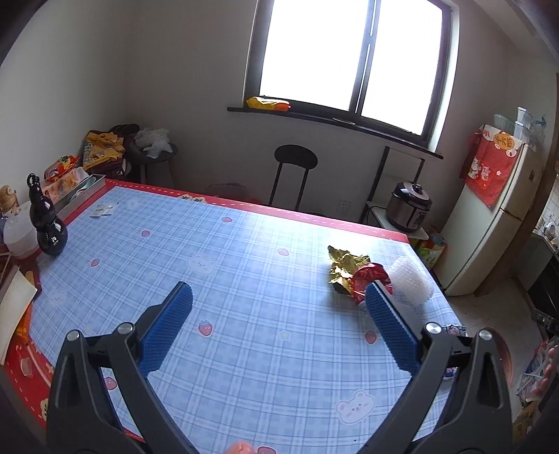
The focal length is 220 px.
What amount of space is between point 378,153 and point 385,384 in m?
1.377

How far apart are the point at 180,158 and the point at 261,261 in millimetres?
1167

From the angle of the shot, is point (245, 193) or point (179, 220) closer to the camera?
point (179, 220)

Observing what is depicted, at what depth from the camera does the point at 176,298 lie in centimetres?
9.0

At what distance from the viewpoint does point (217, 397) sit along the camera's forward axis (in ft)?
0.740

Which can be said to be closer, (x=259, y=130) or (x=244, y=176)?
(x=259, y=130)

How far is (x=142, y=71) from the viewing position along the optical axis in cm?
91.8

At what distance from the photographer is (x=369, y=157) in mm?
1320

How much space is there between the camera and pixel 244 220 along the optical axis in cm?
58.3

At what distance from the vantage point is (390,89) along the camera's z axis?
1.159 meters

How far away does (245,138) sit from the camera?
4.073 feet

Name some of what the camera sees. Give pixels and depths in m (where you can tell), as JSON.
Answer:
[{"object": "white foam roll", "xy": [411, 285], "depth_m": 0.400}, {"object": "red wrapper", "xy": [370, 279]}, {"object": "blue checked bench", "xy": [245, 279], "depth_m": 0.420}, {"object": "crumpled gold wrapper", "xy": [344, 267], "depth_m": 0.470}, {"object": "black gourd-shaped bottle", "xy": [47, 224]}]

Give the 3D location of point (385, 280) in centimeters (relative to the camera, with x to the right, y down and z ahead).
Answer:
(22.7, 12.0, 41.1)

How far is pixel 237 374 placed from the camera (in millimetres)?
263

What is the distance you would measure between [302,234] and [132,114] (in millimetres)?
1433

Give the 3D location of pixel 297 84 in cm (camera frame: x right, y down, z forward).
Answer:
(11.2, -90.0, 117.5)

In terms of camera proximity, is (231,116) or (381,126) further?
(381,126)

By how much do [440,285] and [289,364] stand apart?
1.786 metres
